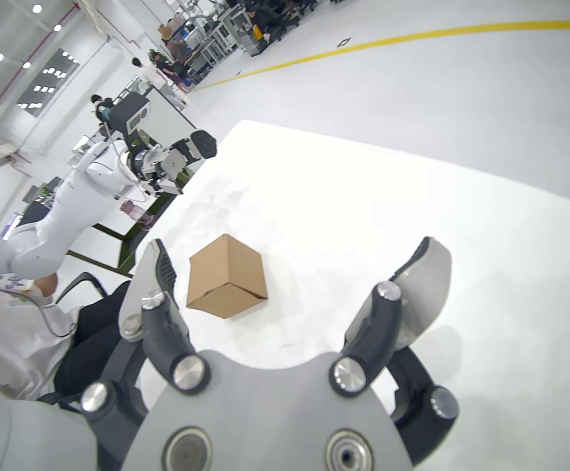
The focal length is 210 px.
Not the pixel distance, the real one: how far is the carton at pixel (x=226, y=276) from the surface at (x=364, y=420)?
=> about 24.0 centimeters
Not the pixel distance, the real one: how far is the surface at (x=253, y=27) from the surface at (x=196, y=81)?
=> about 175.3 centimeters
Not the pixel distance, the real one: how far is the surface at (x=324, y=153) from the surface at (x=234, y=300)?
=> about 29.2 centimeters
